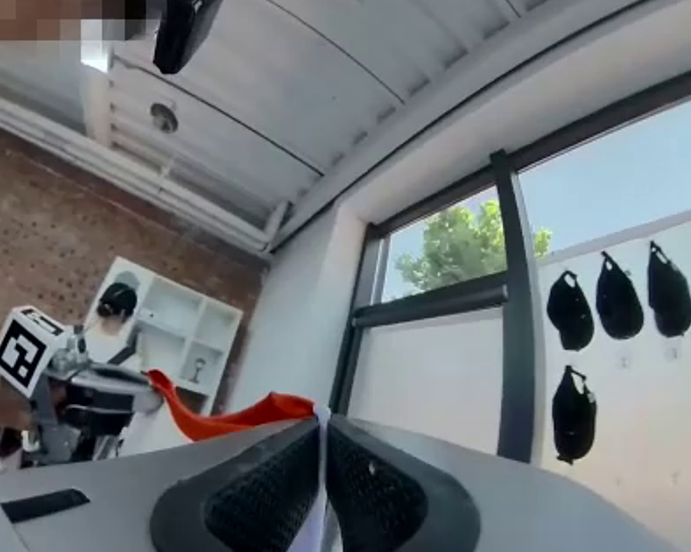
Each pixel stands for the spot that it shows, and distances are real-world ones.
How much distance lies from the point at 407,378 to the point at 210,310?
4.933 ft

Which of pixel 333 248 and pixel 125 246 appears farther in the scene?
pixel 125 246

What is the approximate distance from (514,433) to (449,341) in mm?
446

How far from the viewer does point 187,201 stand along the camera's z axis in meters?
1.87

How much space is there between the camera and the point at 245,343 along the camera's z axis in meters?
2.12

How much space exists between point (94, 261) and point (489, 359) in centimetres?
262.1

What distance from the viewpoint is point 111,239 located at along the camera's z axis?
171.1 centimetres

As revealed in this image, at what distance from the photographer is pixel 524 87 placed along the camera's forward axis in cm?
84.3

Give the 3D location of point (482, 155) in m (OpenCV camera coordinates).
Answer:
(0.676, -0.594, 1.188)

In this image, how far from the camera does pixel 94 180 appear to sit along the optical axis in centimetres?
168.8

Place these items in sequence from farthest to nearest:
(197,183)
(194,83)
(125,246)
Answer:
1. (197,183)
2. (125,246)
3. (194,83)

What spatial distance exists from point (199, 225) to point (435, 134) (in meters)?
1.99

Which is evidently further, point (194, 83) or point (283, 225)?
point (283, 225)

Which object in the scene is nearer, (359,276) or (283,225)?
(359,276)

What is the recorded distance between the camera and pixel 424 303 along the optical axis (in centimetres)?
115.8

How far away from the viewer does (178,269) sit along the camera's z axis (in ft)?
6.57

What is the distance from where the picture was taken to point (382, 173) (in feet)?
4.75

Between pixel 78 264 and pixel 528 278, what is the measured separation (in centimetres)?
276.6

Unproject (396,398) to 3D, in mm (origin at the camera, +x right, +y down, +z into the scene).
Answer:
(228, 530, 1086)

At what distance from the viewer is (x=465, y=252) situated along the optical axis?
117.8 centimetres

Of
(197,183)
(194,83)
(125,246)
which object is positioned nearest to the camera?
(194,83)

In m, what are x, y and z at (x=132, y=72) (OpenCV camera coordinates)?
(-1.395, -1.404, 1.233)

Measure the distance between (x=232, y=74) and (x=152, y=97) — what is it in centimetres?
71.2
